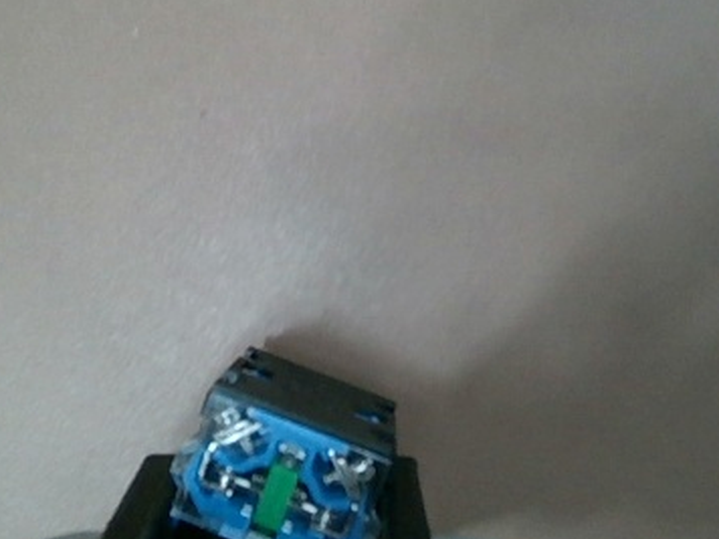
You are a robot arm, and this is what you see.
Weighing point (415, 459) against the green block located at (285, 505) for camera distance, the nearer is the green block located at (285, 505).
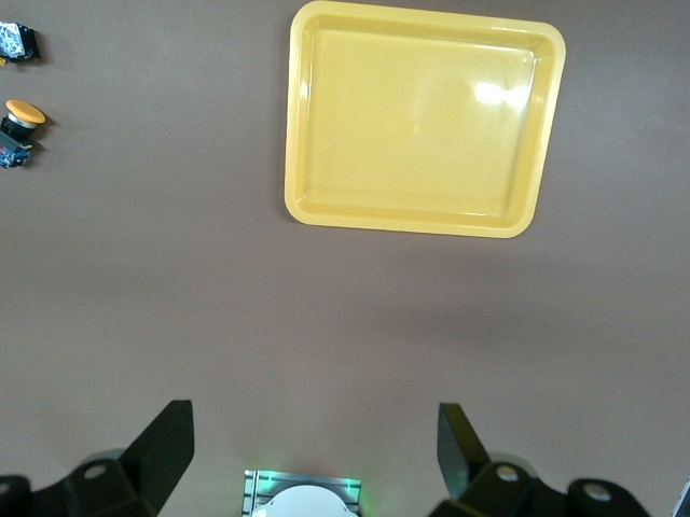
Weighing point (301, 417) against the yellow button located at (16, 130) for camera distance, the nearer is the yellow button located at (16, 130).
